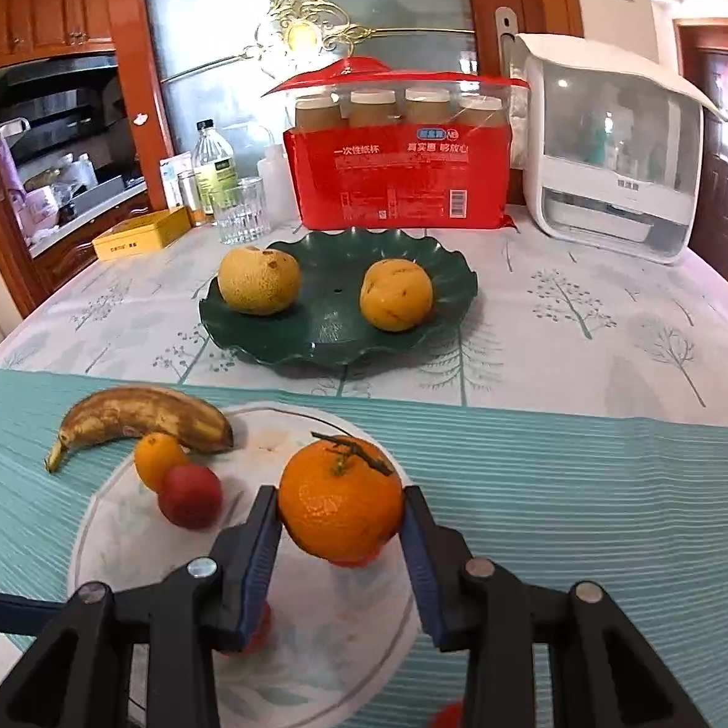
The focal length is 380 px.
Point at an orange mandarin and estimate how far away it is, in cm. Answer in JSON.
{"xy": [339, 496], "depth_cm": 10.1}
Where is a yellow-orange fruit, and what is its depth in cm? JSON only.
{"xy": [396, 292], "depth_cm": 24.9}
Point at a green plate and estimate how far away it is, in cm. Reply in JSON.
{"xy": [331, 328], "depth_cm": 29.3}
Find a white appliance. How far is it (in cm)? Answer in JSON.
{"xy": [610, 152], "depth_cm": 30.6}
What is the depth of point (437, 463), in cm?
19.8
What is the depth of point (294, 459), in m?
0.116
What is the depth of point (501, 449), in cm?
19.8
